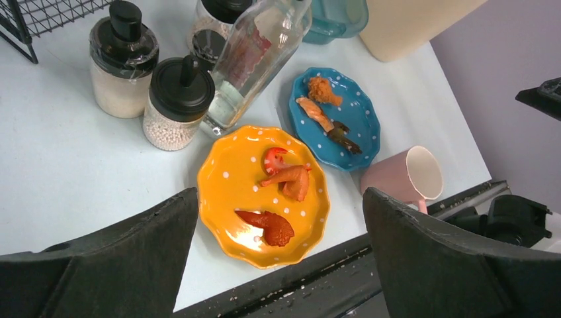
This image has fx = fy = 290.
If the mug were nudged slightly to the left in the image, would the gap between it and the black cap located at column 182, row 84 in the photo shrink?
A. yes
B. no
A
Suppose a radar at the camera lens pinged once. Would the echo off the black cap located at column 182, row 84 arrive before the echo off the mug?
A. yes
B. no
A
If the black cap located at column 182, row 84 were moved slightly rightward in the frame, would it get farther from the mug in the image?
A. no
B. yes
A
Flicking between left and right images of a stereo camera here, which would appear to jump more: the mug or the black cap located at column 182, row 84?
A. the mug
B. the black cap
B
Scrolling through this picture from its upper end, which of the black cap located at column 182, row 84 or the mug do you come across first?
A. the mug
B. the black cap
B
